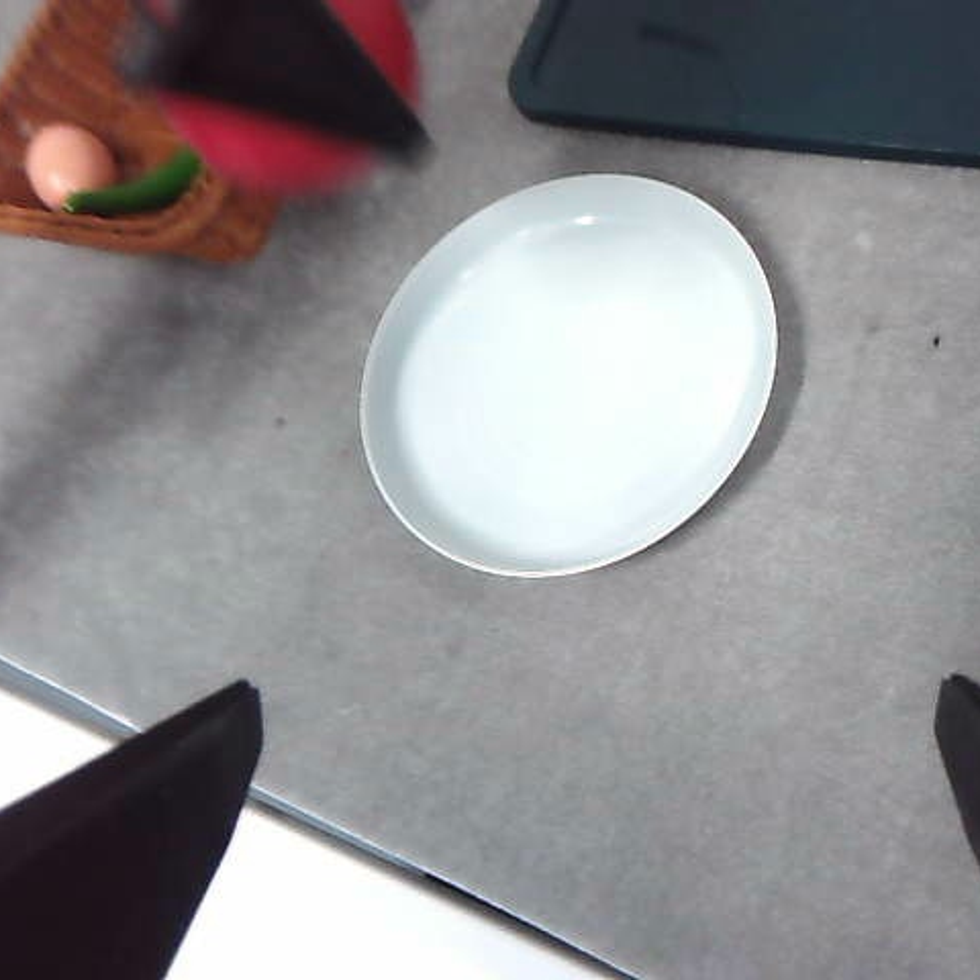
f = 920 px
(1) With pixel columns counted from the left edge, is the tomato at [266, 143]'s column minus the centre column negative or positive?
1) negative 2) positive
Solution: 1
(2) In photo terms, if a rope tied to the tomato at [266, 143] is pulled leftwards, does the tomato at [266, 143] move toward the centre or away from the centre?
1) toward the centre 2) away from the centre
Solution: 2
